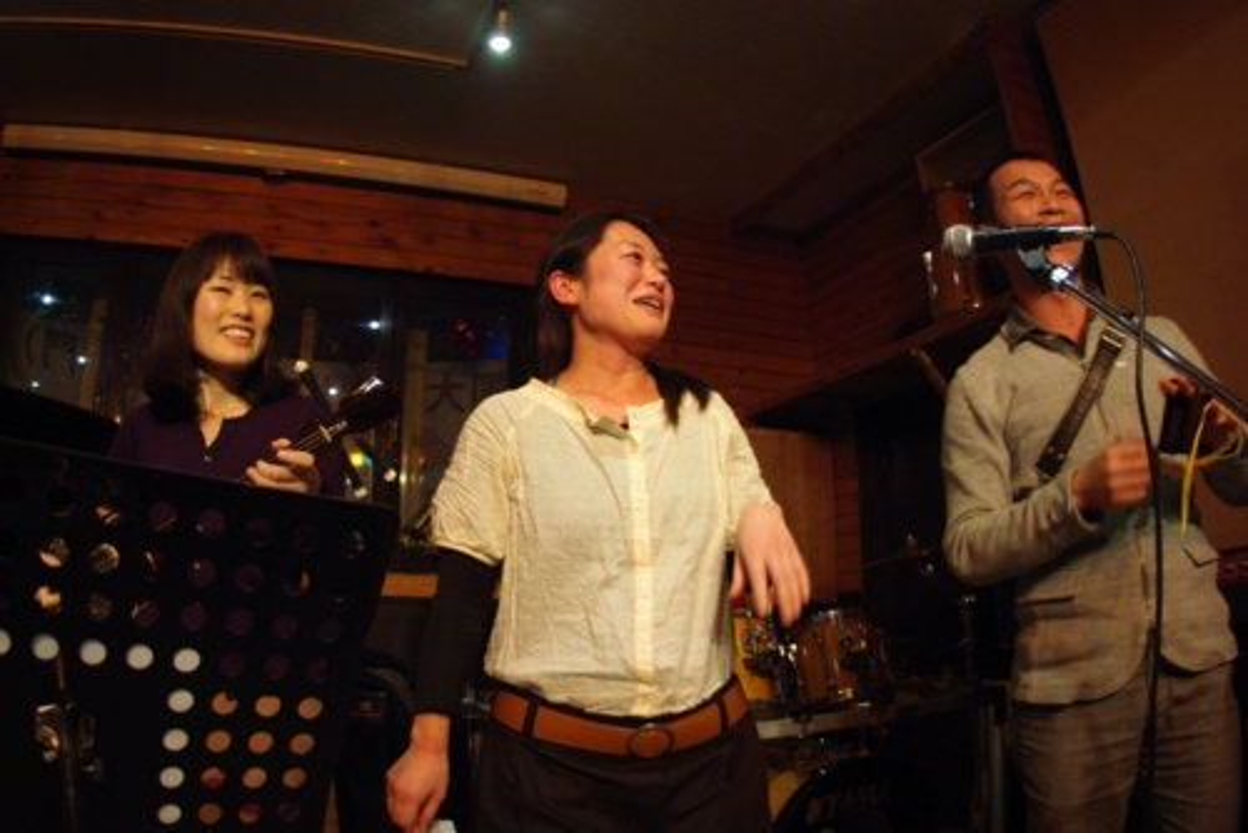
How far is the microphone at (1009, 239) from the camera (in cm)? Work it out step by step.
Opposite edges: (942, 238), (1093, 238)
Real size across the line of sight ≈ 20.0 cm
Size in the image = 1093 − 942 = 151 px
Focal length ≈ 870 px
Distance from the camera = focal length × real size ÷ size in the image = 870 × 20.0 ÷ 151 = 115.2 cm
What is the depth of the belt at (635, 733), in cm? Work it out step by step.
Opposite edges: (492, 717), (747, 705)
Real size across the line of sight ≈ 32.3 cm
Size in the image = √((747 − 492)² + (717 − 705)²) = 255 px
Distance from the camera = focal length × real size ÷ size in the image = 870 × 32.3 ÷ 255 = 110.2 cm
